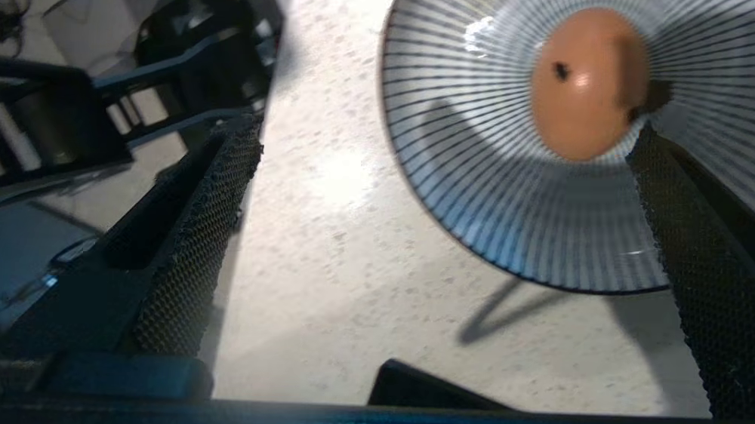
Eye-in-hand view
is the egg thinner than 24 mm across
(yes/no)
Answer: no
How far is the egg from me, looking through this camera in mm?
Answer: 169 mm
